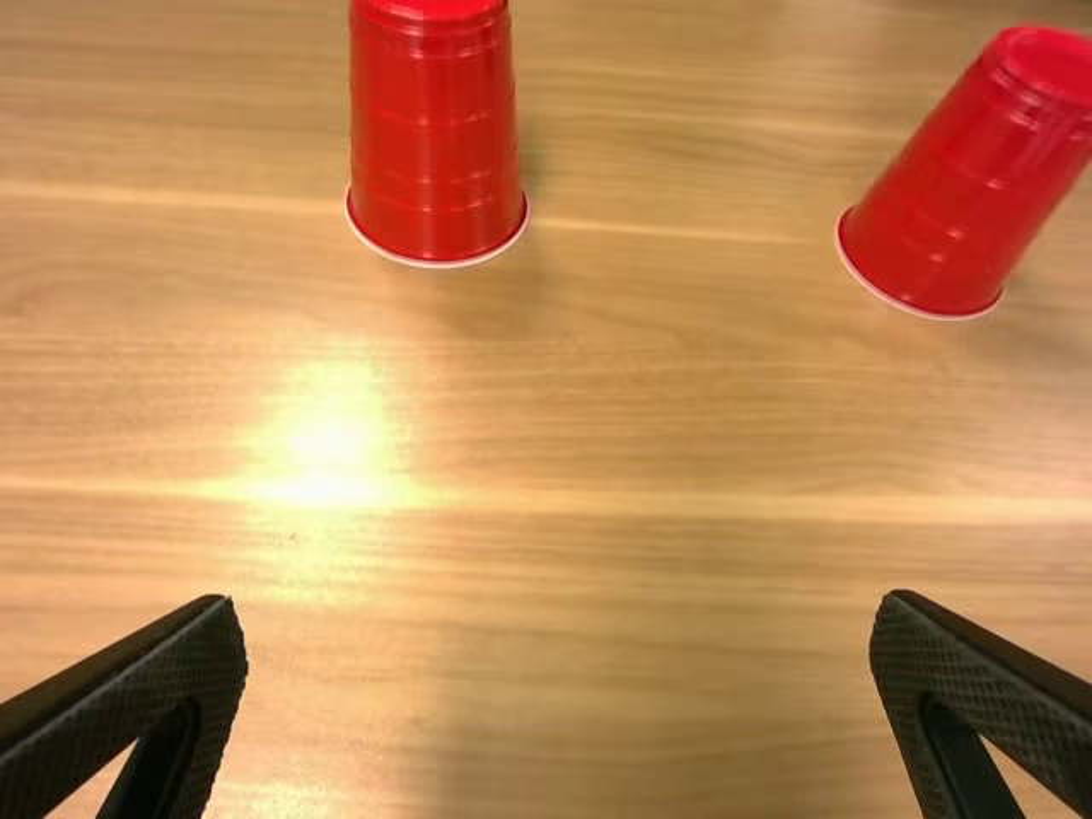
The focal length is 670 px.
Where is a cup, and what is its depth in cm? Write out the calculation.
Pixel: (934, 239)
Opposite edges: (926, 120), (1044, 220)
Span in the image = √((1044 − 926)² + (220 − 120)²) = 155 px
True span ≈ 7.3 cm
Depth = focal length × true span ÷ span in the image = 670 × 7.3 ÷ 155 = 31.6 cm
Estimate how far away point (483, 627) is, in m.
0.238
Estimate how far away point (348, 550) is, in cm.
24.8
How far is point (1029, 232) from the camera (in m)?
0.318
